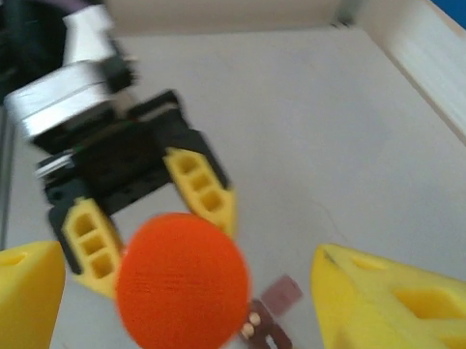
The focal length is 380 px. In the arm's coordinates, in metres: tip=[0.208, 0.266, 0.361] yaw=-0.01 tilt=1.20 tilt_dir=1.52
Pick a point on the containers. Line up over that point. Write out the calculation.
Containers: at (268, 338)
Going straight down, the gripper lands at: (171, 319)
Gap right in the picture ≈ 0.117 m
Gap up in the picture ≈ 0.058 m (measured in the arm's xy plane; from this camera angle, the point appears below the landing spot)
Picture right, in the arm's axes = (cos(yaw), sin(yaw)) = (cos(-0.01), sin(-0.01)) = (1.000, -0.010)
Picture up, in the arm's axes = (-sin(yaw), cos(yaw)) = (0.010, 1.000)
Move = gap right * picture right + gap up * picture up = 0.117 * (1.000, -0.010) + 0.058 * (0.010, 1.000) = (0.118, 0.057) m
New position = tip + move = (0.208, 0.266) + (0.118, 0.057) = (0.326, 0.323) m
Length of the move = sqrt(0.118^2 + 0.057^2) = 0.131 m
Already lined up (within 0.02 m)? 0.131 >= 0.02, so no
